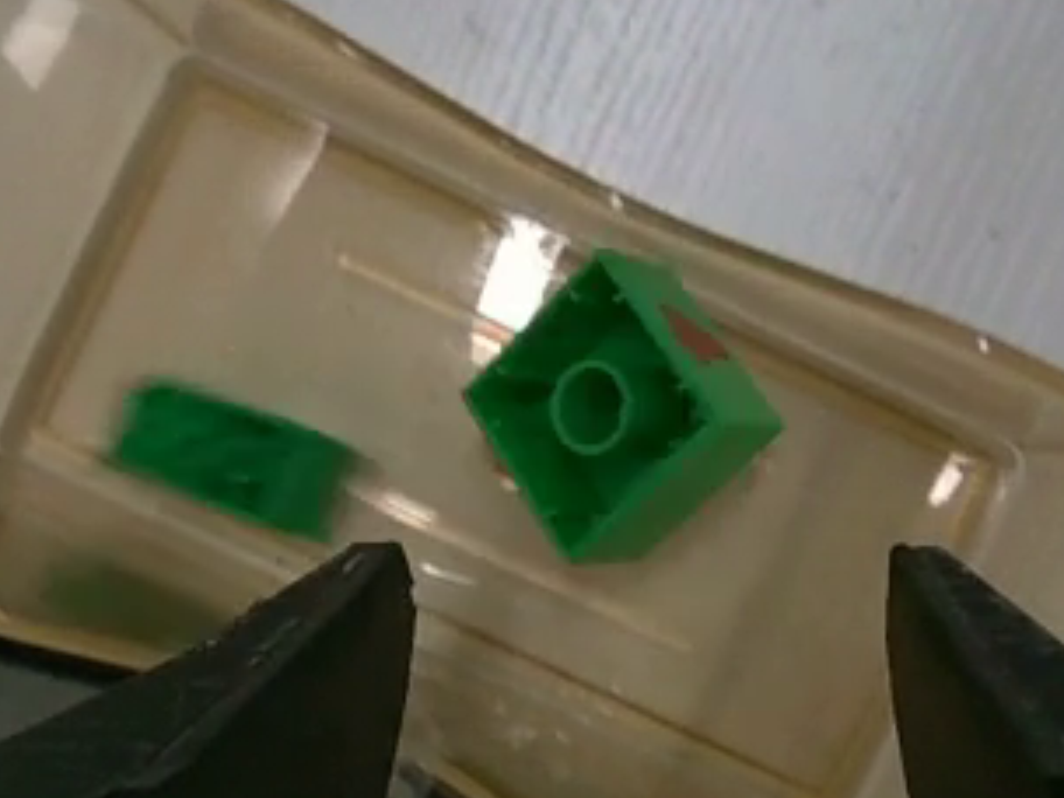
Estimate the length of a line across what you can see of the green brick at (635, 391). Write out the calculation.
Physical size: about 3.5 cm
Edge pixels: (522, 490), (712, 325)
Size in the image = sqrt((712 - 522)^2 + (490 - 325)^2) = 252 px
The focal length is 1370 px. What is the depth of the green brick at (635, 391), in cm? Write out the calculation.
Distance = focal length * physical size / size in the image = 1370 * 3.5 / 252 = 19.0 cm
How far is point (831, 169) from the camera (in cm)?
22.0
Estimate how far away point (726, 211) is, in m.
0.220
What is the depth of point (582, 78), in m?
0.218
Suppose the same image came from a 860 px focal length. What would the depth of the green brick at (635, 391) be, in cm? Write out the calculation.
Distance = focal length * physical size / size in the image = 860 * 3.5 / 252 = 11.9 cm
